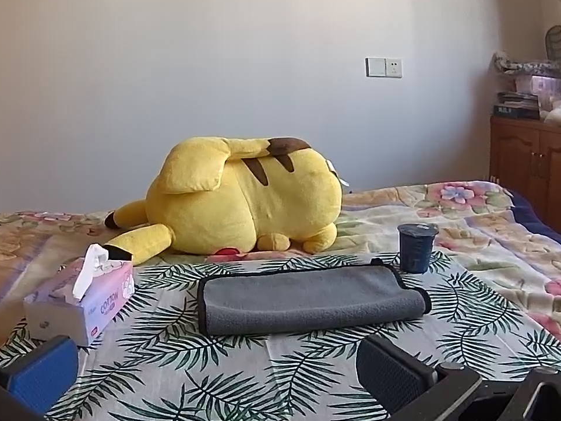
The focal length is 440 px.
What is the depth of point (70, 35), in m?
1.593
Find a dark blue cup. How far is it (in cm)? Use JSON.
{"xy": [415, 235], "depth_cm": 60.8}
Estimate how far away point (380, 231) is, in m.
0.877
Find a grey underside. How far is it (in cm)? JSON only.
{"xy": [272, 301], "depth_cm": 54.2}
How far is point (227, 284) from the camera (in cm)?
60.8
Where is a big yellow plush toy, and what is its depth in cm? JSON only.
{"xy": [217, 193], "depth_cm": 77.2}
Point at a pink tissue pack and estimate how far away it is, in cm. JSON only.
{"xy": [52, 312], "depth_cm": 46.2}
